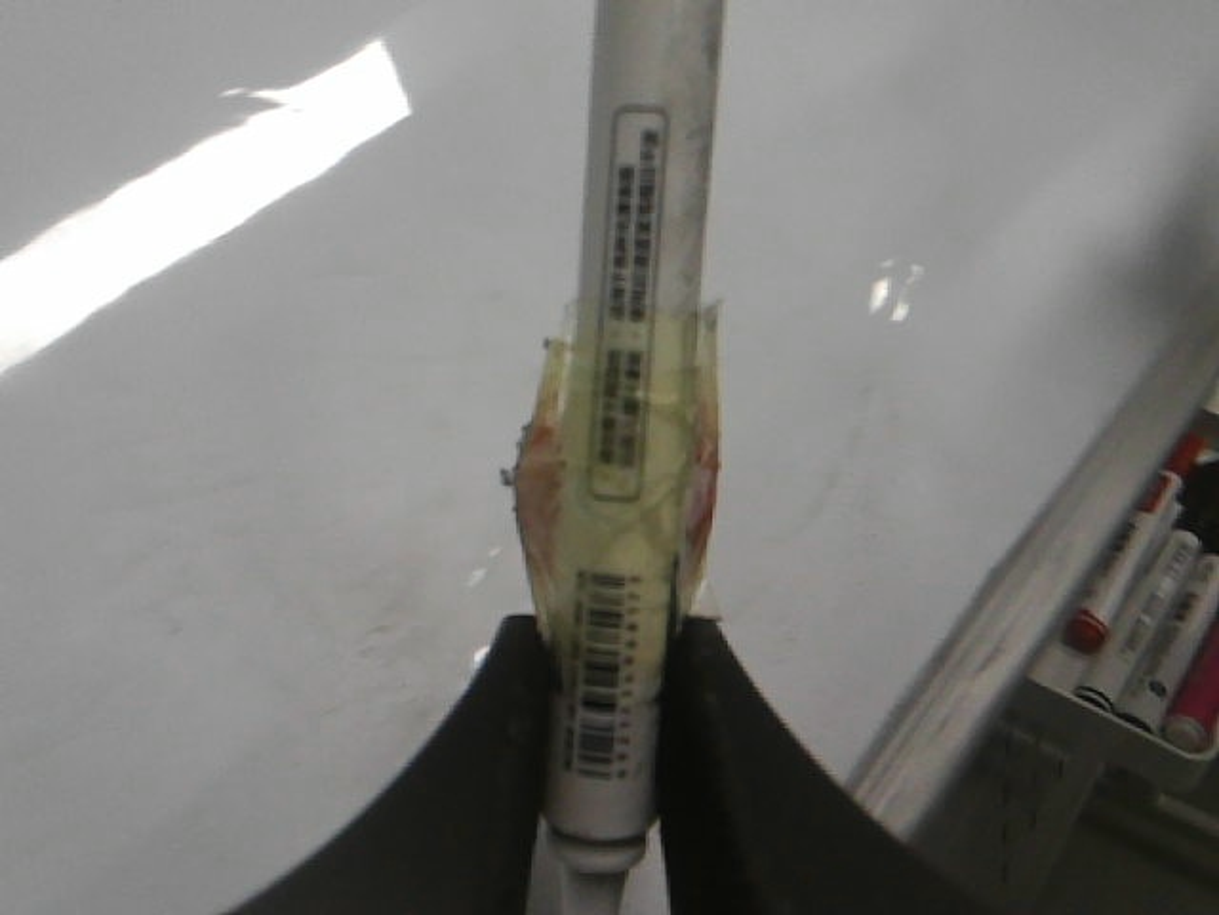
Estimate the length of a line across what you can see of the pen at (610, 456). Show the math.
Actual span ≈ 2.2 cm
Opposite edges: (517, 454), (717, 460)
Span in pixels = √((717 - 517)² + (460 - 454)²) = 200 px
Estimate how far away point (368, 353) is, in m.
0.19
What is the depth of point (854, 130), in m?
0.27
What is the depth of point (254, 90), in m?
0.20
